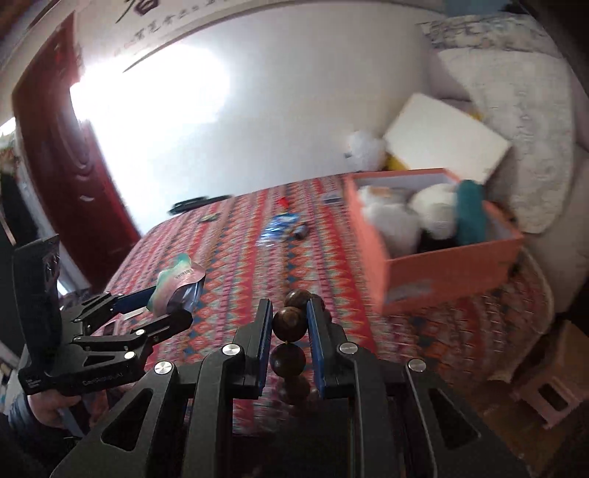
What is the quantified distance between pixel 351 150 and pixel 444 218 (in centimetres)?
64.3

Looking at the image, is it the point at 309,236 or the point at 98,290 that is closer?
the point at 309,236

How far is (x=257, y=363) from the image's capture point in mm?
74

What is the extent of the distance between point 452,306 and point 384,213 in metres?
0.233

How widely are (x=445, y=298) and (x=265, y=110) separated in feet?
3.021

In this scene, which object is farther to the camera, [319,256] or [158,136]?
[158,136]

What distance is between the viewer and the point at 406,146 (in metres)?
0.743

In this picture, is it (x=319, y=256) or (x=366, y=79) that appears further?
(x=366, y=79)

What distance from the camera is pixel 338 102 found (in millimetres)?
799

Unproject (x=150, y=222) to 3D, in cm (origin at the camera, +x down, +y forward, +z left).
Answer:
(-15.4, 112.2, 79.6)

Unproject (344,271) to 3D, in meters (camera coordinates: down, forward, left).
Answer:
(0.048, 0.480, -0.121)

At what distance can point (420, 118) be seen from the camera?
2.211 feet

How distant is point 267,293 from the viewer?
47.8cm

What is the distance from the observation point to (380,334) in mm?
349

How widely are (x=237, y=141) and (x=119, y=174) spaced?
0.707 meters

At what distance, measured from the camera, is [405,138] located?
0.747m

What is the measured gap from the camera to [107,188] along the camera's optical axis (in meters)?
0.975

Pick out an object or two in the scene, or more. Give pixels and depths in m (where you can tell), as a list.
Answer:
- white fluffy toy (363, 147): 0.836 m
- open pink box (442, 268): 0.309 m
- bead bracelet (289, 325)
- small dark bottle (303, 231): 0.630 m
- blue battery pack (280, 223): 0.699 m
